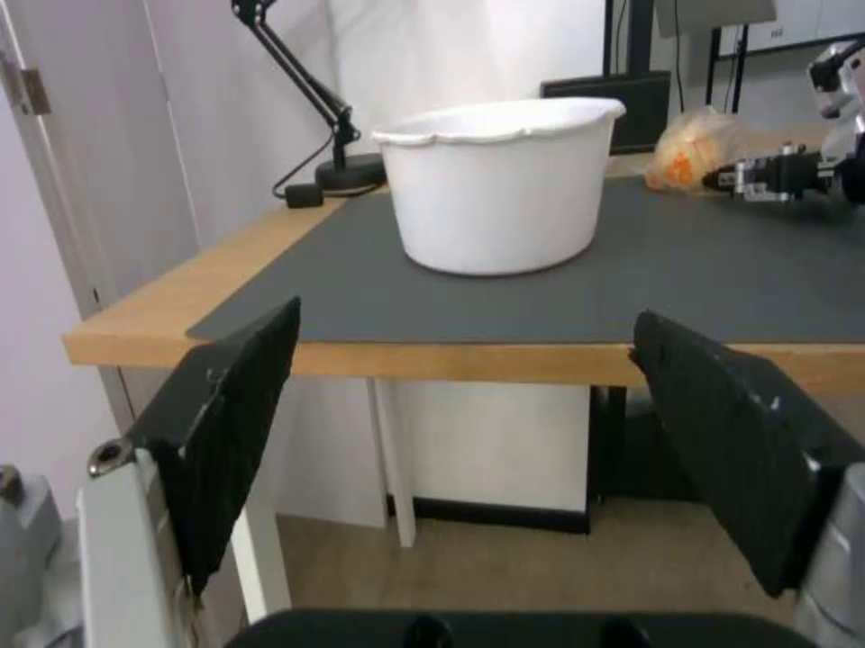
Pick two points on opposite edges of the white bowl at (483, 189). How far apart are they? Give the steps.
Physical span ≈ 18.7 cm
Endpoints: (393, 200), (603, 176)
Span in the image = √((603 - 393)² + (200 - 176)²) = 211 px
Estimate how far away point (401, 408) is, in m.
1.179
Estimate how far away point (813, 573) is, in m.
0.076
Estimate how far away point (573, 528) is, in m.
1.178
